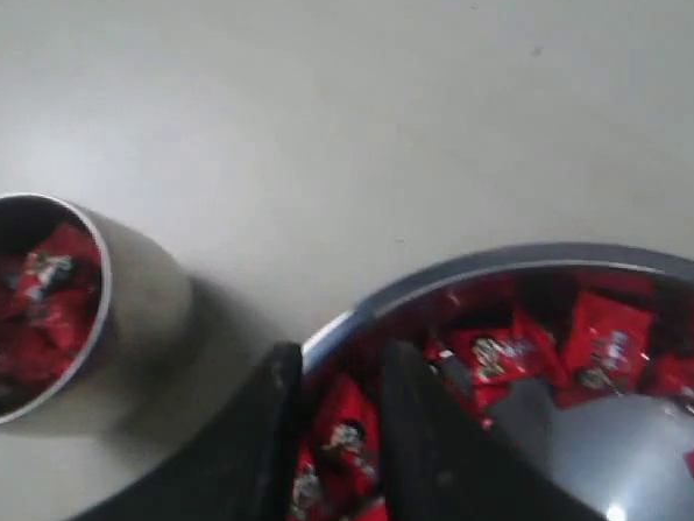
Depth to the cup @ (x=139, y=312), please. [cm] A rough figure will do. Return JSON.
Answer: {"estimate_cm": 18}
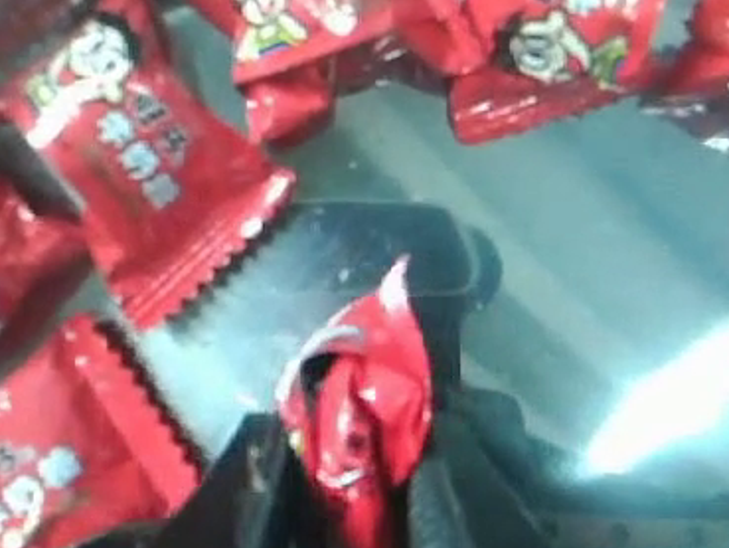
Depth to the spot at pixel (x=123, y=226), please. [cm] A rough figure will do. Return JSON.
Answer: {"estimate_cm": 12}
